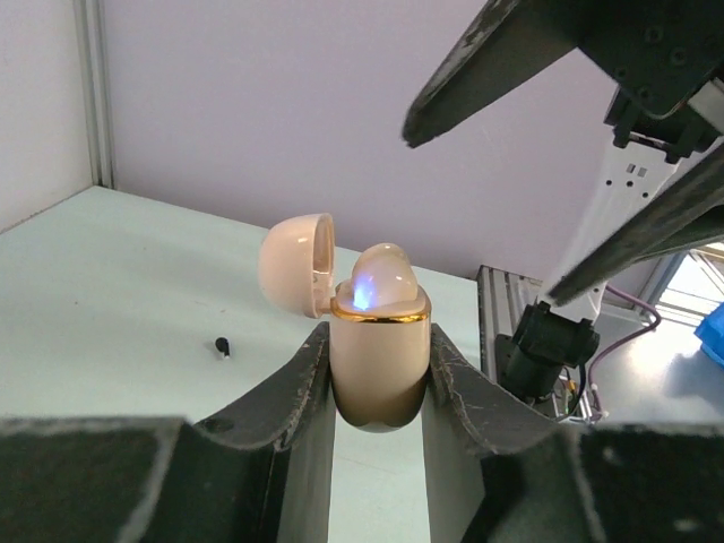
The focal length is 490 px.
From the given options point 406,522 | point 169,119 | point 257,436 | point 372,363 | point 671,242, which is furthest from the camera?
point 169,119

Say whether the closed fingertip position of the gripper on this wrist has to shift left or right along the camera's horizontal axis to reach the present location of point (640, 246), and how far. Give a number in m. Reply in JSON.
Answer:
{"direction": "right", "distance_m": 0.054}

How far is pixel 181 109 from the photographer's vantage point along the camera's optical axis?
0.858 meters

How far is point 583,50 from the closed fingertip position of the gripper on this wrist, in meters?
0.114

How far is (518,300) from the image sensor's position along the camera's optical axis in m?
0.816

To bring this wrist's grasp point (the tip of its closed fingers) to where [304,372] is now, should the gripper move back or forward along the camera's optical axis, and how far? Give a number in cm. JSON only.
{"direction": "back", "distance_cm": 4.5}

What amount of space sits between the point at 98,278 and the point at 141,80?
0.378 metres

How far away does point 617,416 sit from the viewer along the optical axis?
2.019 ft

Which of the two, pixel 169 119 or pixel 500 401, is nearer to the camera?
pixel 500 401

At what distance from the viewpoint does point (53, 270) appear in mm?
669

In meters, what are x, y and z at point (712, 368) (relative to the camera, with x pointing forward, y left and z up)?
(0.751, -0.567, -0.157)

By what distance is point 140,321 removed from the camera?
61.6cm

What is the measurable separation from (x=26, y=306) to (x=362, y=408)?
2.110ft

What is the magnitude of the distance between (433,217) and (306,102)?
11.55 inches

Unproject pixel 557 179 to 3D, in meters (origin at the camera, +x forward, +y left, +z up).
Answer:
(0.796, -0.327, 0.154)

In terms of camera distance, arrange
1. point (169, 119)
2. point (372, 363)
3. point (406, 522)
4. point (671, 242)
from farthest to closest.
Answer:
point (169, 119) → point (406, 522) → point (671, 242) → point (372, 363)

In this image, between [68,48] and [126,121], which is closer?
[68,48]

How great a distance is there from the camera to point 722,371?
0.748m

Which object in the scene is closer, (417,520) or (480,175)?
(417,520)

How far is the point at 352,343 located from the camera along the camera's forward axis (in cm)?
10.1

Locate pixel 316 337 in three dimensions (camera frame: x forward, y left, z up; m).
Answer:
(0.132, 0.012, -0.018)

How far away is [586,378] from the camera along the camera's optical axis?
656 millimetres

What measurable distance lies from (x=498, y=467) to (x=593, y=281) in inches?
2.95

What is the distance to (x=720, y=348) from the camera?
746 mm

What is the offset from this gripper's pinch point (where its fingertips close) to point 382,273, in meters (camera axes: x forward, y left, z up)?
(-0.044, 0.002, 0.019)

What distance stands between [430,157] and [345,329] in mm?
756

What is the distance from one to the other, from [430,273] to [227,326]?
0.367 meters
